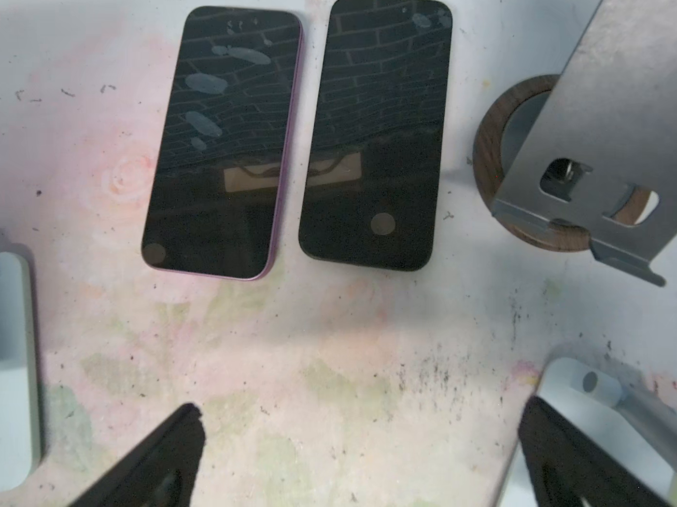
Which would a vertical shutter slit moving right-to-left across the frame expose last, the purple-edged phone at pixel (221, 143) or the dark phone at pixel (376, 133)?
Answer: the purple-edged phone
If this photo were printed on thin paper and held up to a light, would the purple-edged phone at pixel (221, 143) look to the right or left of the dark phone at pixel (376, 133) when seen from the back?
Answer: right
